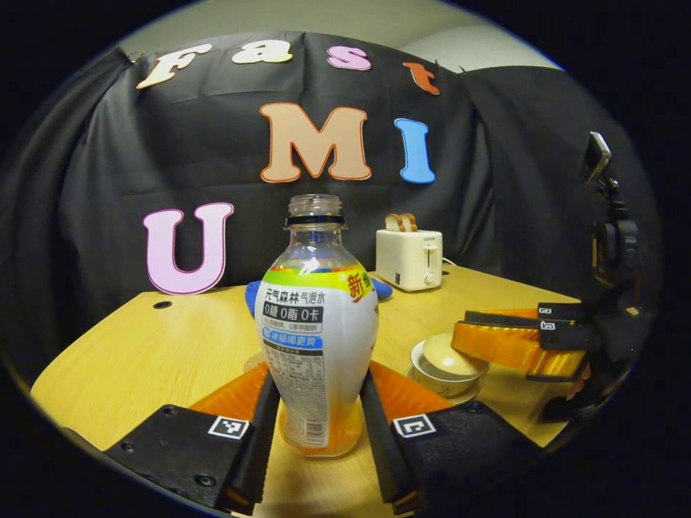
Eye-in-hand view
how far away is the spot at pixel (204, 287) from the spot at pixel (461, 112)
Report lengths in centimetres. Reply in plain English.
The segment joining the spot at pixel (461, 112) and the spot at pixel (204, 287) has a length of 132.8 cm.
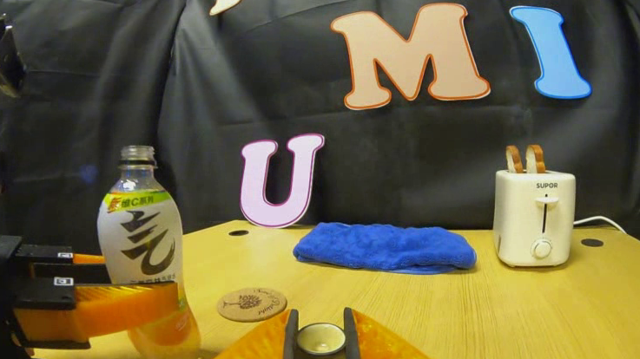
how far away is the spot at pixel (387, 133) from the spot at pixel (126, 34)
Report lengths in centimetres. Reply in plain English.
The segment joining the spot at pixel (126, 34) and the spot at pixel (387, 133) has a length of 120.9 cm.
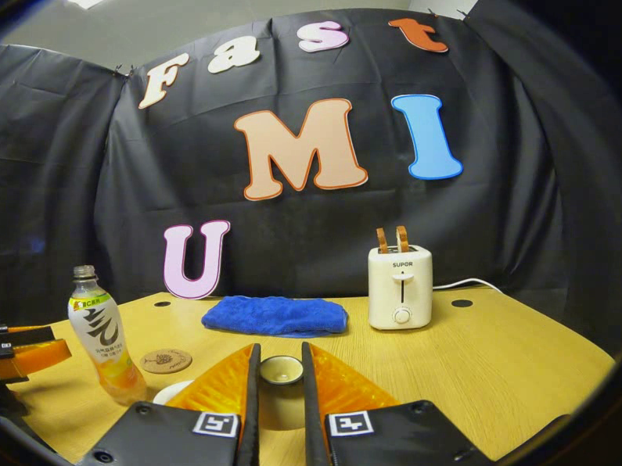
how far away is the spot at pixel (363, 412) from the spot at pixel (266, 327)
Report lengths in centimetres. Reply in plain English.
The segment joining the spot at pixel (266, 327) and the spot at pixel (363, 412) has a length of 46.0 cm.
